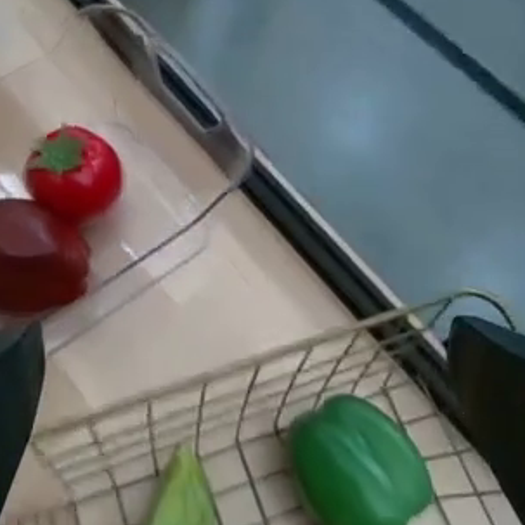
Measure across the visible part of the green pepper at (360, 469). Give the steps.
Real size ≈ 7.3 cm
Opposite edges: (303, 504), (411, 440)
Size in pixels = √((411 - 303)² + (504 - 440)²) = 126 px
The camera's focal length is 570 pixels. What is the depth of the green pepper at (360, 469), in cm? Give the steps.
Depth = focal length × real size / size in pixels = 570 × 7.3 / 126 = 33.0 cm
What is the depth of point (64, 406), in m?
0.384
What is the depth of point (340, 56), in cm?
169.0
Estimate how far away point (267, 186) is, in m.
0.454
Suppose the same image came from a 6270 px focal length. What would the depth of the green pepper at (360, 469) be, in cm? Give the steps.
Depth = focal length × real size / size in pixels = 6270 × 7.3 / 126 = 363.3 cm
